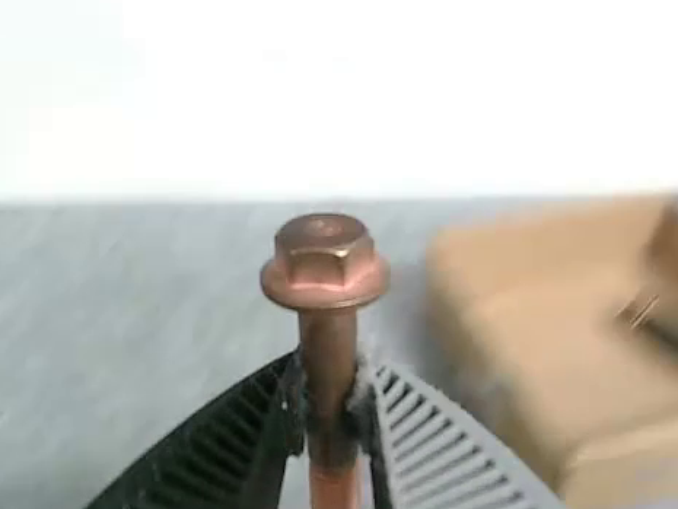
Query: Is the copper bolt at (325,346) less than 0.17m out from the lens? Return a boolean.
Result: True
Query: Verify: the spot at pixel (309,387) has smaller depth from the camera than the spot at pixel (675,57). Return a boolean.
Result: True
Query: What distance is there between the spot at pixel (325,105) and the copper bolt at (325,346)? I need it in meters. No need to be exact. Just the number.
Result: 0.36
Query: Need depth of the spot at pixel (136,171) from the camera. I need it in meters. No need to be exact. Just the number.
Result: 0.48
